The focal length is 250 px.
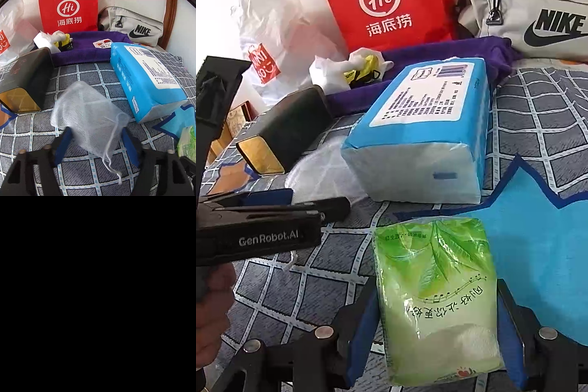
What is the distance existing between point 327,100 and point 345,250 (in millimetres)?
247

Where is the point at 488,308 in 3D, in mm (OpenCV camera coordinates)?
(38, 46, 90)

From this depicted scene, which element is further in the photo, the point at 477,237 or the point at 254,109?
the point at 254,109

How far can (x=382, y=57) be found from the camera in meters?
0.45

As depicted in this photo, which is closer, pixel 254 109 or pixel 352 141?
pixel 352 141

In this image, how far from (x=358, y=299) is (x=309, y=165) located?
0.22m

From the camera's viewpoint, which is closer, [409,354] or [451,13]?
[409,354]

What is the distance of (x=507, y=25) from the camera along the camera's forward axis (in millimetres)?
331

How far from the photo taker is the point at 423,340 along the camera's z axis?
87 millimetres

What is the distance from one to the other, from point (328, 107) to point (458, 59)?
7.71 inches

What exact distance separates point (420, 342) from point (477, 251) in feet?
0.15

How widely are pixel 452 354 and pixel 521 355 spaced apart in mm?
32

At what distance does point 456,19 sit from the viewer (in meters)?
0.40

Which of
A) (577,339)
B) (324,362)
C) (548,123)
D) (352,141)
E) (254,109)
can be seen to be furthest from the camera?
(254,109)

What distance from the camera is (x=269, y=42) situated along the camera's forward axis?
16.30 inches

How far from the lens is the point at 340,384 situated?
2.33 inches

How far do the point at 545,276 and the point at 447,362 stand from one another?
71mm

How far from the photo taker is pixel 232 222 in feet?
0.35

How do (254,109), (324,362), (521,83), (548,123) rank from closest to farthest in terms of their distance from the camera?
(324,362)
(548,123)
(521,83)
(254,109)

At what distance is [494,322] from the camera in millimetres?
87

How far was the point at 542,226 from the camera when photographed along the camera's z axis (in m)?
0.13

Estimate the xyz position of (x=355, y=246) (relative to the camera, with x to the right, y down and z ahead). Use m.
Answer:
(-0.026, 0.035, 0.173)

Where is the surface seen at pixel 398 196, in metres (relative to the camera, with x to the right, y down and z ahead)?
(0.005, 0.001, 0.187)
